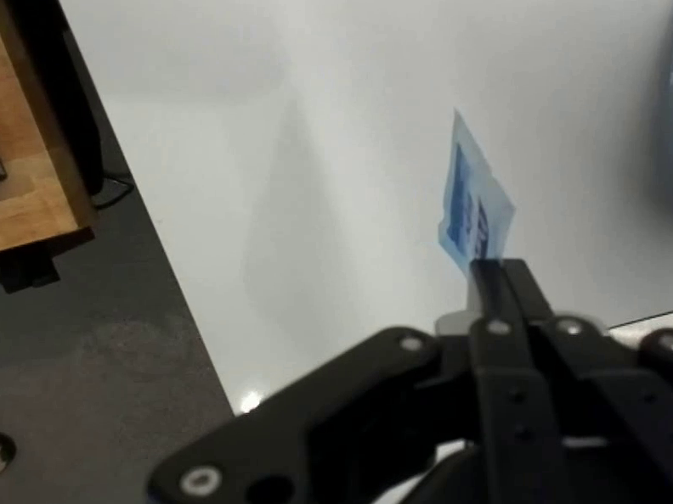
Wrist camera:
The camera sees the surface at (239, 20) at a depth of 11.3 in.
The counter at (344, 81) lies at a distance from the surface at (33, 419) of about 56.6 in.
Of the counter at (344, 81) and the surface at (207, 424), the camera is farther from the surface at (207, 424).
